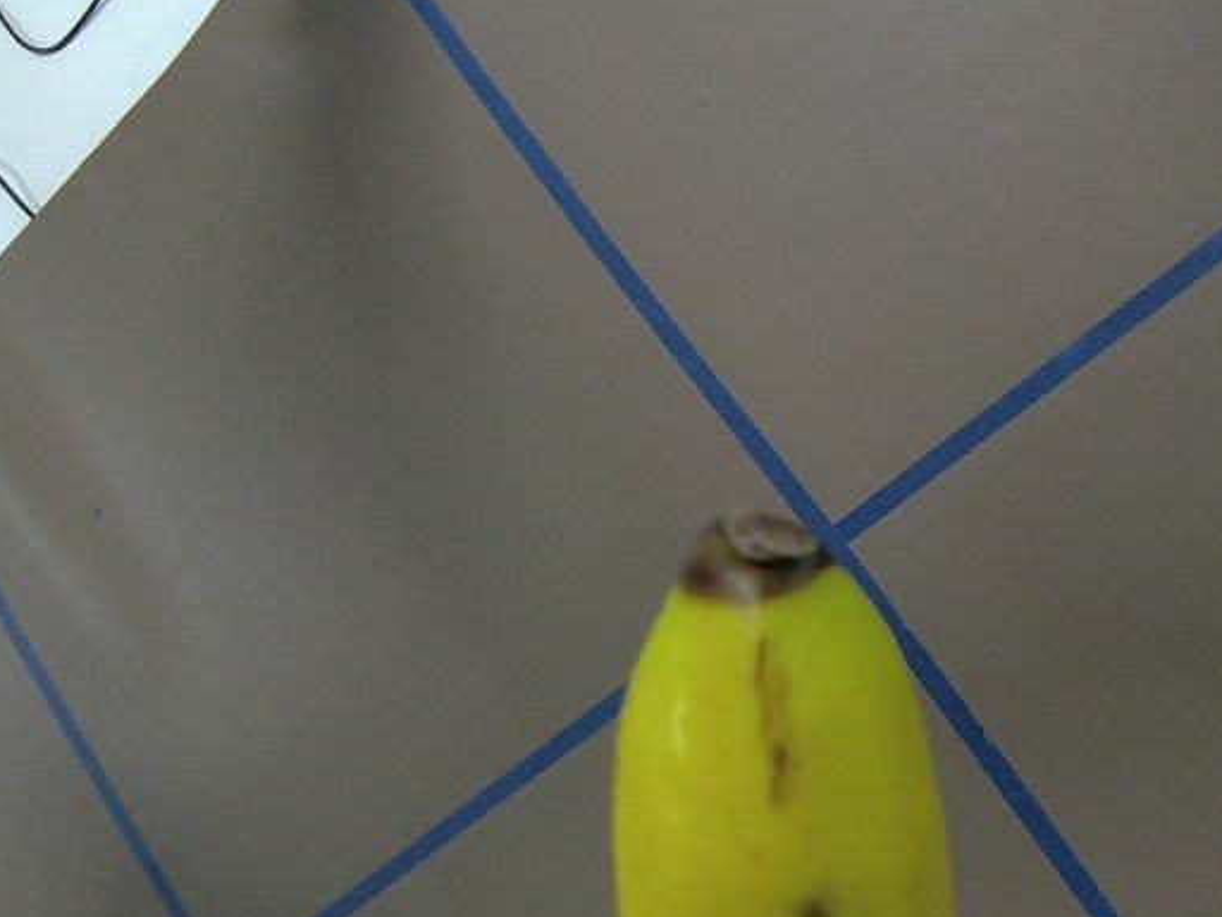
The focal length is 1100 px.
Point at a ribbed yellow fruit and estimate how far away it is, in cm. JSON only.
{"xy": [781, 858], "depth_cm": 10.6}
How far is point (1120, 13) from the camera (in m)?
0.431
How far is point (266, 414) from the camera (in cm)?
55.4
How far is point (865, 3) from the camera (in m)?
0.461
